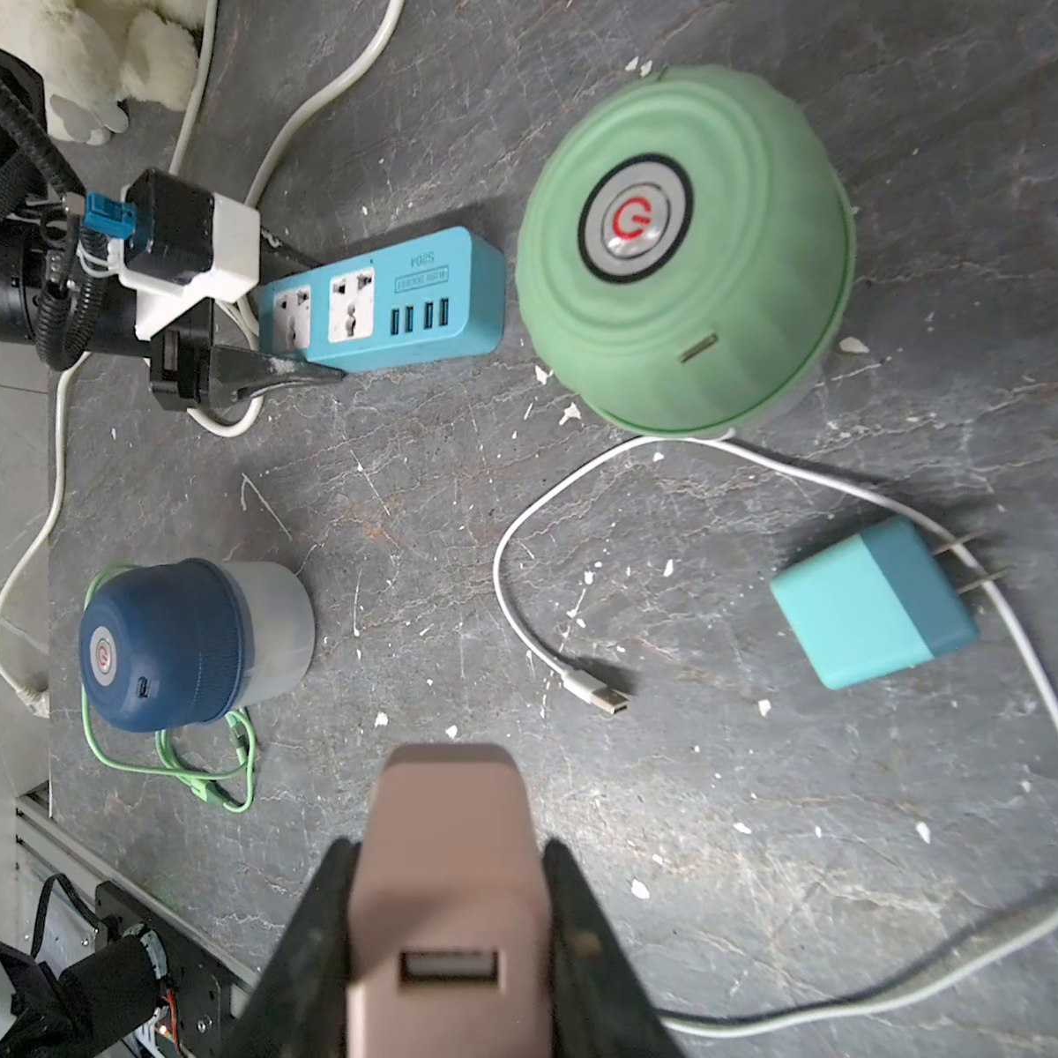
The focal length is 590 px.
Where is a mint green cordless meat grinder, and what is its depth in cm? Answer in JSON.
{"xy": [682, 249], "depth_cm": 14.4}
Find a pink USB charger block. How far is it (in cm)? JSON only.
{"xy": [449, 826], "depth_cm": 7.9}
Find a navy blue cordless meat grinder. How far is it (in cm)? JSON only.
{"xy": [166, 645], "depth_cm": 31.3}
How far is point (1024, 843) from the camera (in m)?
0.192
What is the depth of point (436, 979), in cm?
7.0
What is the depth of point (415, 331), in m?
0.294
